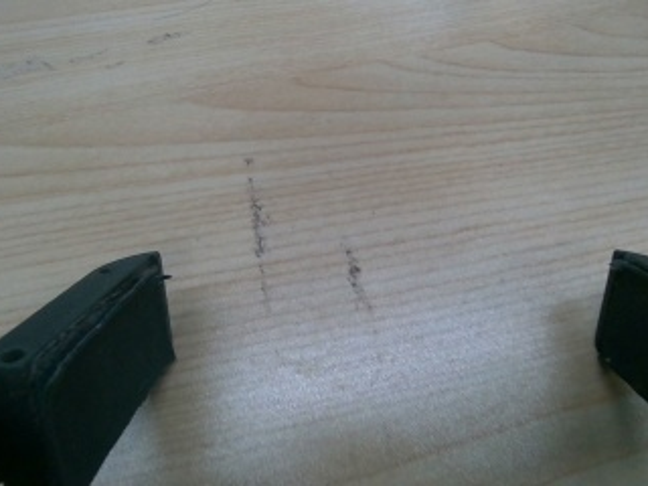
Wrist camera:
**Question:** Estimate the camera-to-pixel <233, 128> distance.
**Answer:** about 13.0 centimeters

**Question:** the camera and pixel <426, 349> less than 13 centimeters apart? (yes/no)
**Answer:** yes

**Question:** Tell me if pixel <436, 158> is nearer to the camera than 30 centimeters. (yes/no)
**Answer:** yes

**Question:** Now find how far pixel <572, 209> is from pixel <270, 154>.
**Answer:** about 8.2 centimeters

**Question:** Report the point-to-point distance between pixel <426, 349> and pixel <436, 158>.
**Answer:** about 5.3 centimeters

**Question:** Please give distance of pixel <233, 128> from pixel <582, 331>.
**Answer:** about 10.6 centimeters

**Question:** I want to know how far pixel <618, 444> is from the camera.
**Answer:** about 8.8 centimeters

